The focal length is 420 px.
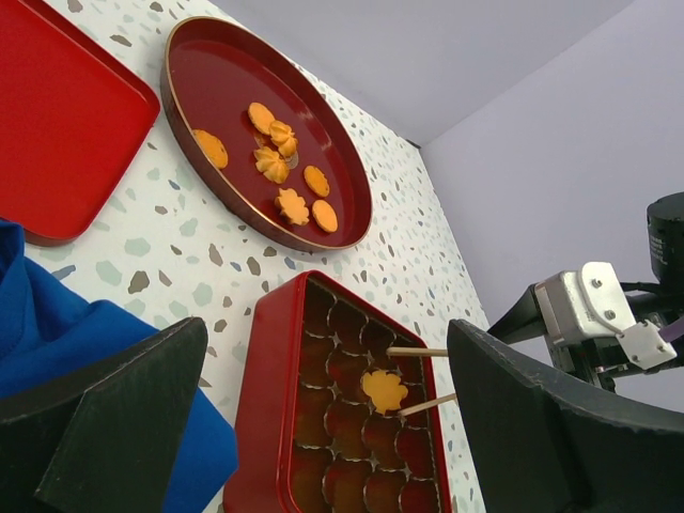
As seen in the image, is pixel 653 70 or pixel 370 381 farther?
pixel 653 70

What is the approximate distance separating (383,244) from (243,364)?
328mm

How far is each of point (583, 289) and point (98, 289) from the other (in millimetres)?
296

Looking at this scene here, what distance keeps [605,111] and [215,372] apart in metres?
0.833

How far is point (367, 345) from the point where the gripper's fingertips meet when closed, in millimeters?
243

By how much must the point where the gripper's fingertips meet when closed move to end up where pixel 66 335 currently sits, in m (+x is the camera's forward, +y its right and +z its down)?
(0.027, -0.112, 0.008)

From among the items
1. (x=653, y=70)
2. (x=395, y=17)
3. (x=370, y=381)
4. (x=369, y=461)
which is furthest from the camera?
(x=653, y=70)

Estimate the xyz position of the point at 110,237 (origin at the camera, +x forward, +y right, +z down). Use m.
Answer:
(0.283, -0.163, -0.015)

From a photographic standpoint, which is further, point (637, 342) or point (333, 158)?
point (333, 158)

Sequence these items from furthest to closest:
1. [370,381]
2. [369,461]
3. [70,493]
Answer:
[370,381]
[369,461]
[70,493]

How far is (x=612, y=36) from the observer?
0.791 m

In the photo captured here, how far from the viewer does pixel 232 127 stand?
1.452 feet

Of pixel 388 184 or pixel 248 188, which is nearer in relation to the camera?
pixel 248 188

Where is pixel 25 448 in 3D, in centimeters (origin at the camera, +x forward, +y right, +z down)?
(6.4, -5.0, 2.9)

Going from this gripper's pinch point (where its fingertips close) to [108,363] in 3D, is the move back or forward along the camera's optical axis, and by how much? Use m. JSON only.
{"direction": "back", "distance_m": 0.050}

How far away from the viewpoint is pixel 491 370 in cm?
10.6

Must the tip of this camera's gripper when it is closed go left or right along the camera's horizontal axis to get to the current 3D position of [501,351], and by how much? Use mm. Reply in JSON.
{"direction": "right", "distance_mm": 48}

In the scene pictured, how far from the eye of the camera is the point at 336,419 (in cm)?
31.0

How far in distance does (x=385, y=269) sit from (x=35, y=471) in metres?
0.516

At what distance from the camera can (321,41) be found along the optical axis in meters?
0.670

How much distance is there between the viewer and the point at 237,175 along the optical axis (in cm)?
41.2

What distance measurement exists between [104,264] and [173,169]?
0.385 ft

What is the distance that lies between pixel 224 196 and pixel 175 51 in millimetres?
172

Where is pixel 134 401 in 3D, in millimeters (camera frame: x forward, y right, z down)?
(96, -50, 33)

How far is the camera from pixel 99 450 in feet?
0.273

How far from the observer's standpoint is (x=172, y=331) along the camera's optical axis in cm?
12.3

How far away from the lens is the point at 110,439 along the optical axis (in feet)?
0.285
